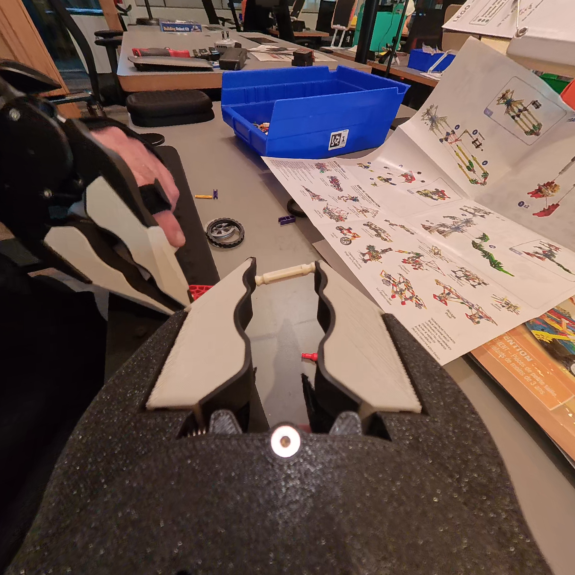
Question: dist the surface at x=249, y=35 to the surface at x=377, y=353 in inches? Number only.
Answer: 76.1

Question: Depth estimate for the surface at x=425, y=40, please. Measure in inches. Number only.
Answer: 77.4

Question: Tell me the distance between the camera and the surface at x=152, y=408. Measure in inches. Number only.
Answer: 2.4

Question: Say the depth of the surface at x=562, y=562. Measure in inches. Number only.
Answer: 5.3

